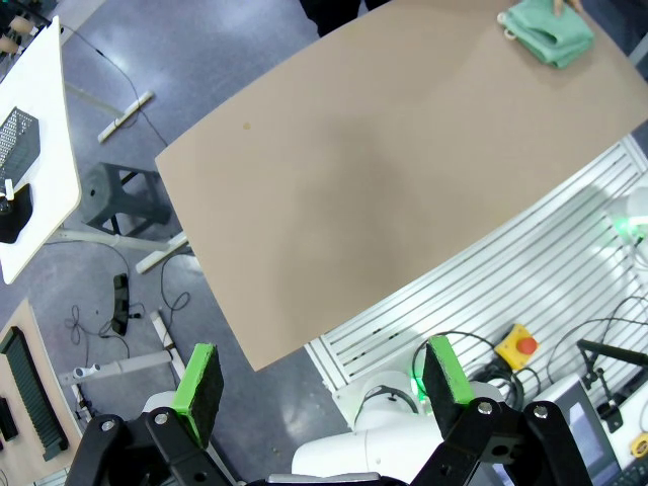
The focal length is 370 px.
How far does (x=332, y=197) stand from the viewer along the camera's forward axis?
757 millimetres

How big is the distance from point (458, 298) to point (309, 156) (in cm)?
46.4

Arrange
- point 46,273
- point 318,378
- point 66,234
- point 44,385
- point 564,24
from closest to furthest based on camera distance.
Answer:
point 564,24, point 44,385, point 66,234, point 318,378, point 46,273

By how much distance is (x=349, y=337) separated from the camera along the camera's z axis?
2.807 feet

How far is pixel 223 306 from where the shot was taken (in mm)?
791

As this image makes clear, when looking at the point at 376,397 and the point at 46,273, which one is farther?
the point at 46,273

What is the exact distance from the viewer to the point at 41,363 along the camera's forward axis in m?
0.947

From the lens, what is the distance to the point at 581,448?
631 millimetres

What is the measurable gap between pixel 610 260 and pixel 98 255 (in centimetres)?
247.2

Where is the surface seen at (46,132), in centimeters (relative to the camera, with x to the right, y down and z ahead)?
(-103.7, -43.9, 104.6)

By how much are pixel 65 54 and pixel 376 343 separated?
3.506 metres

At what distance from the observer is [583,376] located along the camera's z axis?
0.702 meters

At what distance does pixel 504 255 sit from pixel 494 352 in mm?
228

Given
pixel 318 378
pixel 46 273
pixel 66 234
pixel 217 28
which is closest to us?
pixel 66 234

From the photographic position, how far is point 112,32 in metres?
2.235

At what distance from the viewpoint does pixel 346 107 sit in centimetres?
76.9

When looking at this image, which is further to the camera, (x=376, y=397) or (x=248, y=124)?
(x=248, y=124)

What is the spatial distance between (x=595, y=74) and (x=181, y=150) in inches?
41.36

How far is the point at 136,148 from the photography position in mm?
2013

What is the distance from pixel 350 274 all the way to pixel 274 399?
120.9cm

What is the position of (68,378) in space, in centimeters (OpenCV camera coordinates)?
(-94.7, 47.8, 107.5)

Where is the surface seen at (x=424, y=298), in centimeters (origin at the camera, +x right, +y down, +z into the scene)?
(23.4, 11.2, 82.3)
